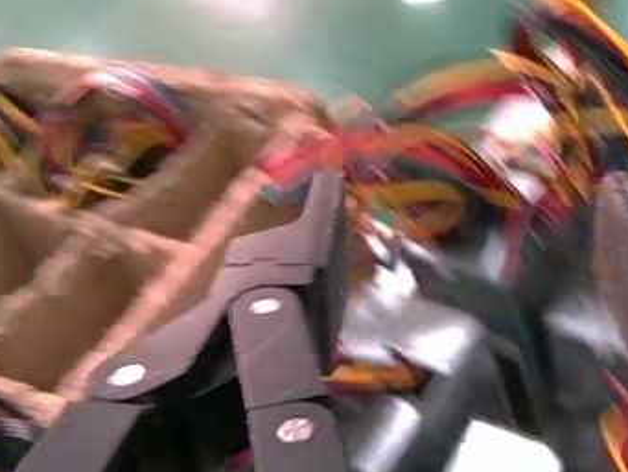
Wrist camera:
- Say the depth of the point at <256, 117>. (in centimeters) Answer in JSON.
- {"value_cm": 46.2}
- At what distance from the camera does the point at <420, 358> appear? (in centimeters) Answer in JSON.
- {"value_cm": 34.4}
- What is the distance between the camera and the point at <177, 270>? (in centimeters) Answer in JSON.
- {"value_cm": 37.6}
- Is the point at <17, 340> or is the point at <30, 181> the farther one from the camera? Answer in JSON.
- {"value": "point at <30, 181>"}
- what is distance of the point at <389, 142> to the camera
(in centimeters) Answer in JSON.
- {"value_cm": 33.7}
